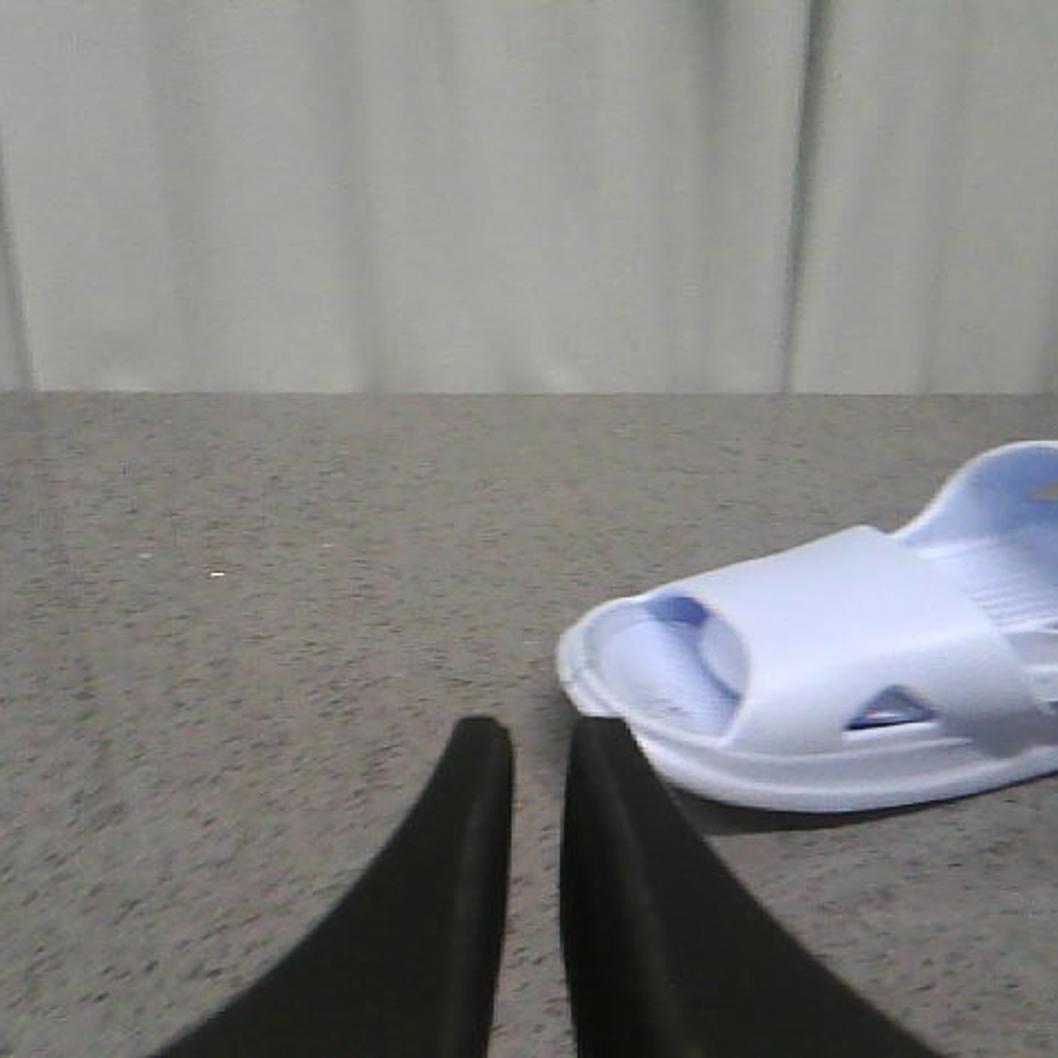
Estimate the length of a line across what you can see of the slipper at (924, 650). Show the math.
Real size: about 8.4 cm
Endpoints: (892, 534), (964, 793)
Apparent size = sqrt((964 - 892)^2 + (793 - 534)^2) = 269 px
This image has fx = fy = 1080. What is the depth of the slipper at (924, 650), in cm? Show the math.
Distance = focal length * real size / apparent size = 1080 * 8.4 / 269 = 33.7 cm
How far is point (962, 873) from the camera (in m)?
0.311
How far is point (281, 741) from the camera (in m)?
0.346
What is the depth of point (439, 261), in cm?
61.3
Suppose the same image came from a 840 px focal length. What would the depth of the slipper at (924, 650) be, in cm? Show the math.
Distance = focal length * real size / apparent size = 840 * 8.4 / 269 = 26.2 cm
